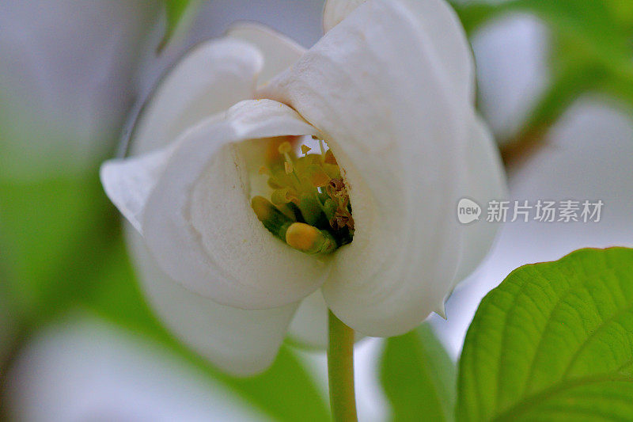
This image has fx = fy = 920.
Tell me the width of the greenish flower core at column 305, row 199 in the real world. In centimeters, please. A rough figure will do. Leave out the unit.
1

